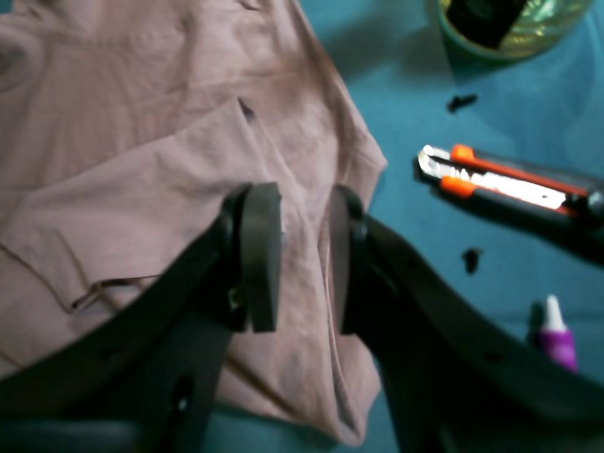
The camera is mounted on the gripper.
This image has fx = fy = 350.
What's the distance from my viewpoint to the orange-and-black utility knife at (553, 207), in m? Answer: 0.204m
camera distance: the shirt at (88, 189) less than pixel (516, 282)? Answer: no
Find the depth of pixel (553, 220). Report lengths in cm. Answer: 20.5cm
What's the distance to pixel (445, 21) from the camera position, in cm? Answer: 23.7cm
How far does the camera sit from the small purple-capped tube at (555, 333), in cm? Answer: 19.3cm
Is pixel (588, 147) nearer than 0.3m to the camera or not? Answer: yes
